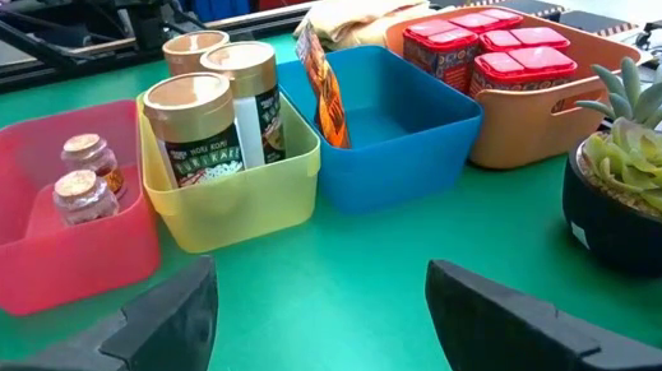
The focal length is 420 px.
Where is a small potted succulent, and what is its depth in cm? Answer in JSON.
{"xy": [628, 163], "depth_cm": 23.2}
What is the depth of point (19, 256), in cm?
24.5
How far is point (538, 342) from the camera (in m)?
0.065
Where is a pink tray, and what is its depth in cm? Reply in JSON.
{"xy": [38, 264], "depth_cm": 25.4}
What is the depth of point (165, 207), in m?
0.272
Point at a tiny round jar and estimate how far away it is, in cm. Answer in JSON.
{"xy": [86, 203], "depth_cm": 29.5}
